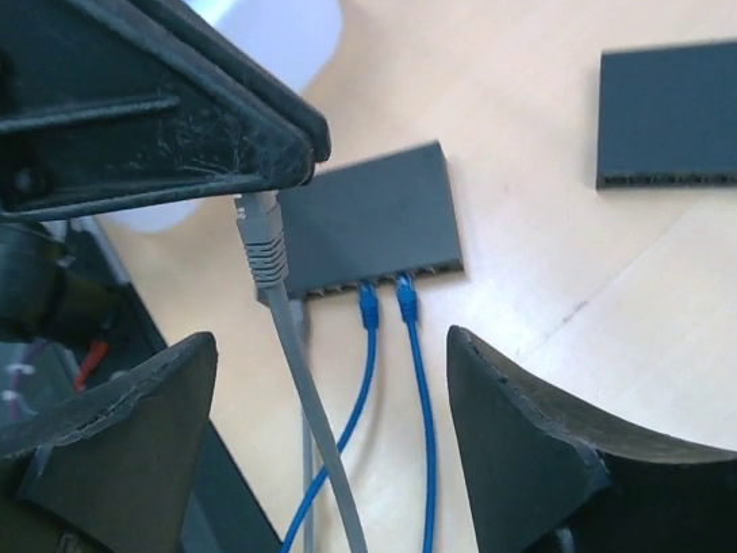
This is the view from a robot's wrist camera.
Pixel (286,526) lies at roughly 368 mm from the camera.
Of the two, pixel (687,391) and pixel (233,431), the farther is pixel (233,431).
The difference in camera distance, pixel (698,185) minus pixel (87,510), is 282 mm.
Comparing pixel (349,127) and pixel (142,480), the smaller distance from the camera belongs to pixel (142,480).
